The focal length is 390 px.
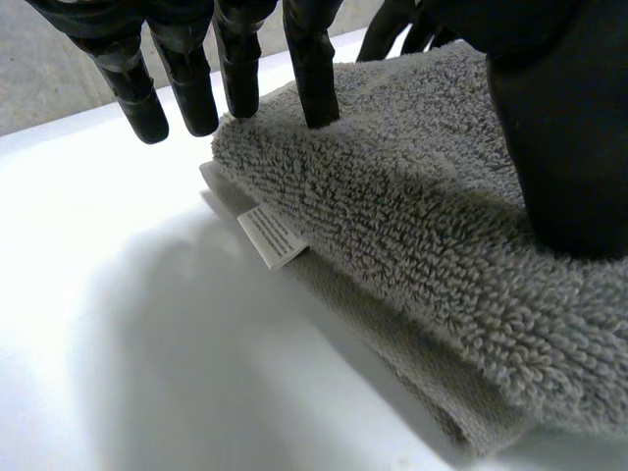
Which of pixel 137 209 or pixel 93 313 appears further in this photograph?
pixel 137 209

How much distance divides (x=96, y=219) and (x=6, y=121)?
1.072 ft

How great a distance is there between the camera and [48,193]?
392 mm

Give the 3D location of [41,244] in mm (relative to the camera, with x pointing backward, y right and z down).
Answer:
(-329, -235, 5)

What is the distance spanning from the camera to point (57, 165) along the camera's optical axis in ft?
1.45

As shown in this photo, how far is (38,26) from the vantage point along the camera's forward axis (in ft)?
1.73

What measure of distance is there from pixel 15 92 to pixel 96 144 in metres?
0.18

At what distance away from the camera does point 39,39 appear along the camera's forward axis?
531 mm

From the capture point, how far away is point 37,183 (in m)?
0.41

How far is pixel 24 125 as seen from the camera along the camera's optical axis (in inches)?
21.55

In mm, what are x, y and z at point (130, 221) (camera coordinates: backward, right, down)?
(-351, -169, -16)

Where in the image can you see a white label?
(273,236)

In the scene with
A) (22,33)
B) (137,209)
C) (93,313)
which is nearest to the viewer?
(93,313)

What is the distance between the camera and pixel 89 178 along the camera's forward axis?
1.354 feet

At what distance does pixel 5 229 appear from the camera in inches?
13.58

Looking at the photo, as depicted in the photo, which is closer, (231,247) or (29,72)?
(231,247)

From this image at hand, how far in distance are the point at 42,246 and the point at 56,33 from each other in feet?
1.28

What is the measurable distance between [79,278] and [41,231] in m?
0.09
